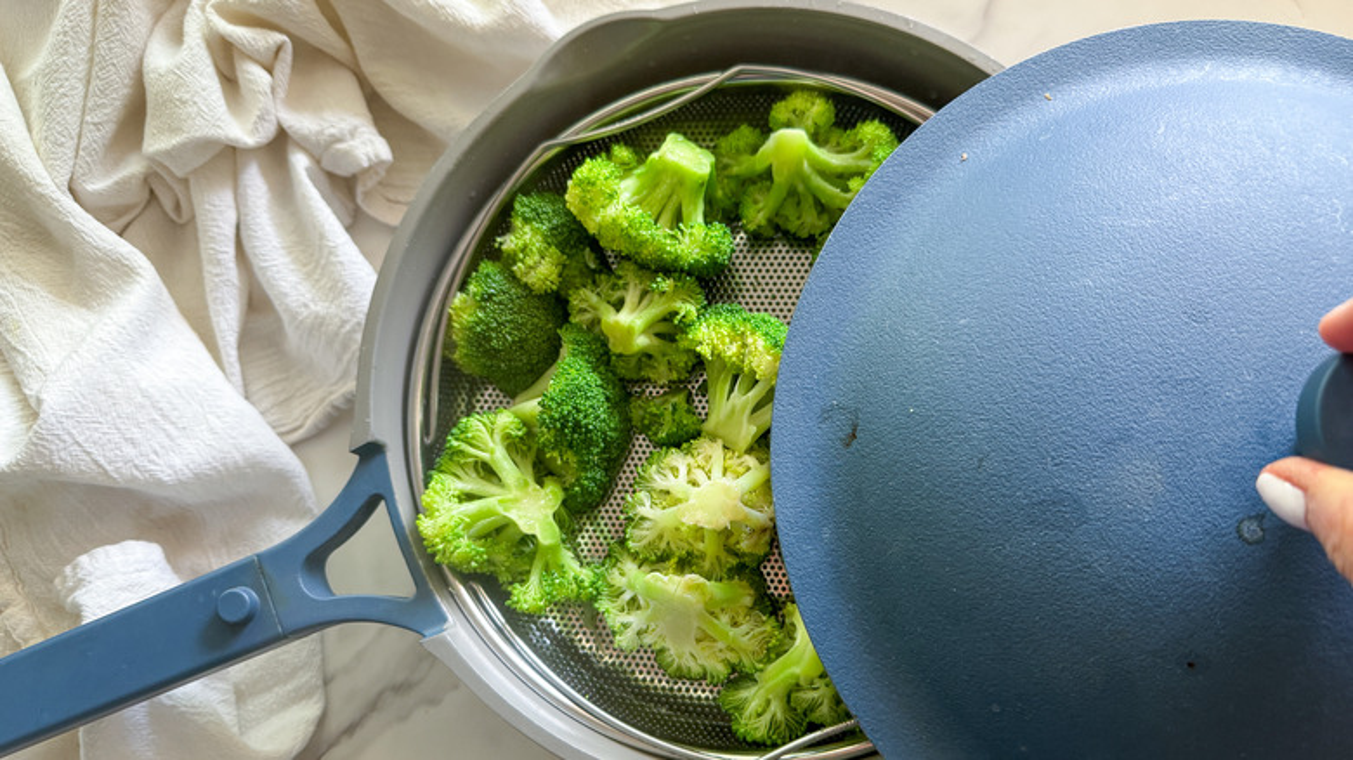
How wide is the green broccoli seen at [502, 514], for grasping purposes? About 49 mm
